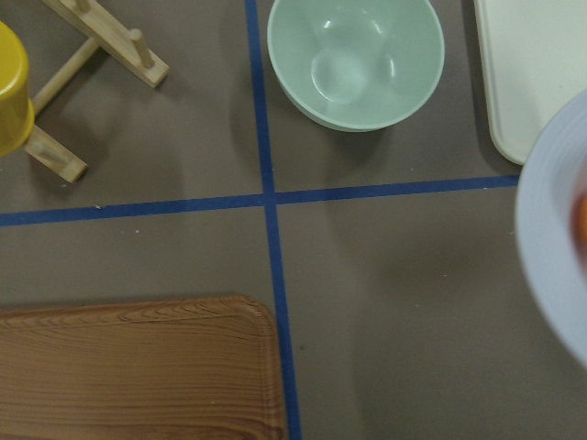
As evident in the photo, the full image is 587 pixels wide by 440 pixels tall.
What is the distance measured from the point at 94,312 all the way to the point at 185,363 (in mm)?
79

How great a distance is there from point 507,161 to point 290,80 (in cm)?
20.9

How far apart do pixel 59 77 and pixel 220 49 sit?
13.1 centimetres

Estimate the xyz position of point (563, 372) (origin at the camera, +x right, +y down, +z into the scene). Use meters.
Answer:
(0.231, 0.129, 0.362)

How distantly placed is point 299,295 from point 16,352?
0.708 ft

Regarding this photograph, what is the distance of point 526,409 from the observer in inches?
14.00

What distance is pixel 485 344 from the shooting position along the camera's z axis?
0.361 m

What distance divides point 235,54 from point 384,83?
0.426ft

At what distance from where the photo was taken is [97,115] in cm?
34.9

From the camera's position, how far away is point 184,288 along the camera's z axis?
34.3 cm

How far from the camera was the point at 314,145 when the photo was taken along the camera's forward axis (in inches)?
14.38

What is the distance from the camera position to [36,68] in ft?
1.129

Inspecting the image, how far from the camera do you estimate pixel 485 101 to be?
1.262 feet

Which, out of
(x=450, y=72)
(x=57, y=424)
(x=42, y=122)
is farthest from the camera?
(x=450, y=72)

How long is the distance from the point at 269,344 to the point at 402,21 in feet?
0.912

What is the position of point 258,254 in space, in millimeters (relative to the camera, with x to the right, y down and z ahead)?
(-29, 27, 352)

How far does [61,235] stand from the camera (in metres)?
0.337

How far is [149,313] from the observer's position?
0.325m

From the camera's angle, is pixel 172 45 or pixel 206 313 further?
pixel 172 45

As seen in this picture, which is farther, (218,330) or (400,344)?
(400,344)

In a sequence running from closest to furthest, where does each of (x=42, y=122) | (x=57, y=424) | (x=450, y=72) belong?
(x=57, y=424) < (x=42, y=122) < (x=450, y=72)

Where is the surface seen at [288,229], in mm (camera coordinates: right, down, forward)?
(-4, 7, 356)

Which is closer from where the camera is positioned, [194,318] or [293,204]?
[194,318]
